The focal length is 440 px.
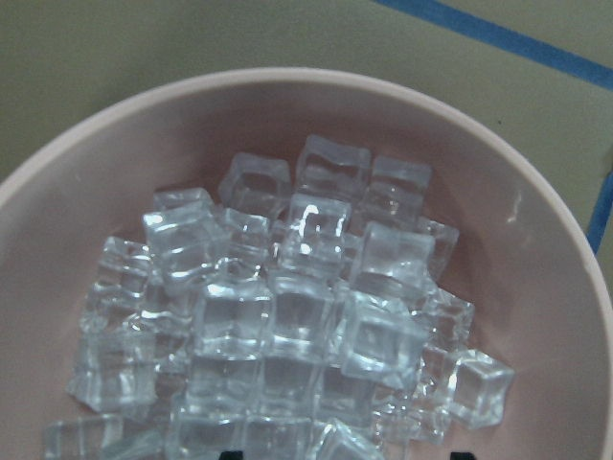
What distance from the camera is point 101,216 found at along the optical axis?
14.8 cm

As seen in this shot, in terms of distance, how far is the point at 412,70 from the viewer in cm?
21.3

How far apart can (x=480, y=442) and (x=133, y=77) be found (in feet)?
0.703

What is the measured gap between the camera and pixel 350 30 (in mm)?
206

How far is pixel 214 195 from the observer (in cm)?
16.7

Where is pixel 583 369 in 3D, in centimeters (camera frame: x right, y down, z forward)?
(9.0, 4.6, 14.3)

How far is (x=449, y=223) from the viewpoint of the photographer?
0.171 metres

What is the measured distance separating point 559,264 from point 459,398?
0.073 metres

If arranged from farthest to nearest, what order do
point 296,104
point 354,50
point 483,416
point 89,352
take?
1. point 354,50
2. point 483,416
3. point 89,352
4. point 296,104

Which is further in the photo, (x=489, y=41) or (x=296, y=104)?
(x=489, y=41)

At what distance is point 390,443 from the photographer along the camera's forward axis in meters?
0.178

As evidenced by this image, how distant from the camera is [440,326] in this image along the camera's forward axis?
0.179 m

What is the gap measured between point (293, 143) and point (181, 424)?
0.352 ft

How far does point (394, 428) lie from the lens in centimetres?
17.7

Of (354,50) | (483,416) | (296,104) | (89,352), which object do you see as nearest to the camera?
(296,104)

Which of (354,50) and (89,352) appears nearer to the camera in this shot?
(89,352)

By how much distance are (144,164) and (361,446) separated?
0.409 feet

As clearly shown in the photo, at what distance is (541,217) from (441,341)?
70 millimetres

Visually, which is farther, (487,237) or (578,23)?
(578,23)

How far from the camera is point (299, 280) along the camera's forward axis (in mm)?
158

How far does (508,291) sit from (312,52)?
0.134 metres

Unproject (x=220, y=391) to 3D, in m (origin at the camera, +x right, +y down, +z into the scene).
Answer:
(-0.031, 0.058, 0.158)

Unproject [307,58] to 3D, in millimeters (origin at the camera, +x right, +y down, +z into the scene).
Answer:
(0, -79, 205)
